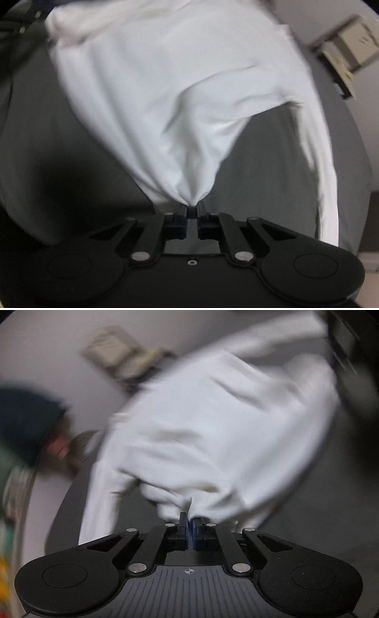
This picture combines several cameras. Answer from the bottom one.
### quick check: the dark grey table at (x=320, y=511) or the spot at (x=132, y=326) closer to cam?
Weighing the dark grey table at (x=320, y=511) against the spot at (x=132, y=326) for camera distance, the nearer is the dark grey table at (x=320, y=511).

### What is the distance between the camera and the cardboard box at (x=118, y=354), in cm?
Looking through the camera, the cardboard box at (x=118, y=354) is about 132.0 centimetres away.

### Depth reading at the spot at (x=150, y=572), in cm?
The camera is separated from the spot at (x=150, y=572) by 6.1 centimetres.

